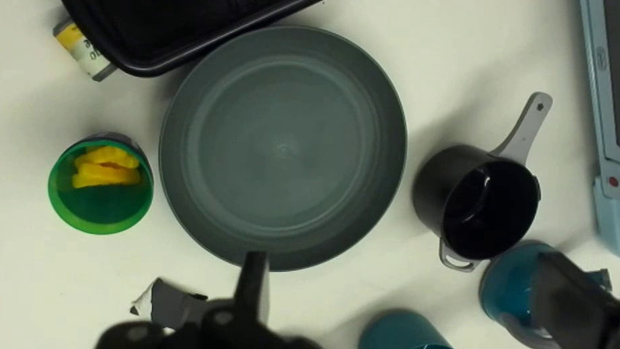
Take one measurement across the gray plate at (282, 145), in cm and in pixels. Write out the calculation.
True span ≈ 25.1 cm
Edges: (163, 128), (403, 166)
Span in pixels = sqrt((403 - 163)^2 + (166 - 128)^2) = 243 px
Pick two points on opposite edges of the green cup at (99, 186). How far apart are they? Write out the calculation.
True span ≈ 8.6 cm
Edges: (53, 206), (148, 165)
Span in pixels = sqrt((148 - 53)^2 + (206 - 165)^2) = 103 px
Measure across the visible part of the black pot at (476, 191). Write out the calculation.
True span ≈ 10.7 cm
Edges: (477, 149), (527, 230)
Span in pixels = sqrt((527 - 477)^2 + (230 - 149)^2) = 95 px
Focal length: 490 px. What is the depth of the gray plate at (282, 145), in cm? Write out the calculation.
Distance from the camera = focal length * true span / span in pixels = 490 * 25.1 / 243 = 50.6 cm
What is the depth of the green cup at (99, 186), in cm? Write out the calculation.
Distance from the camera = focal length * true span / span in pixels = 490 * 8.6 / 103 = 40.9 cm
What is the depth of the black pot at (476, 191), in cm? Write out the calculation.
Distance from the camera = focal length * true span / span in pixels = 490 * 10.7 / 95 = 55.2 cm
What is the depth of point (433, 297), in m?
0.651
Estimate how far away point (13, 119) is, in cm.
44.3
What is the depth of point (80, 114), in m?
0.456
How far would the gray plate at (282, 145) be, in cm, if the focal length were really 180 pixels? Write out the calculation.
Distance from the camera = focal length * true span / span in pixels = 180 * 25.1 / 243 = 18.6 cm
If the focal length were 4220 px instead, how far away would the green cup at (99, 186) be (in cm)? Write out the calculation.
Distance from the camera = focal length * true span / span in pixels = 4220 * 8.6 / 103 = 352.3 cm
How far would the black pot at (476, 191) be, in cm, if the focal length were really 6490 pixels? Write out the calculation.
Distance from the camera = focal length * true span / span in pixels = 6490 * 10.7 / 95 = 731.0 cm
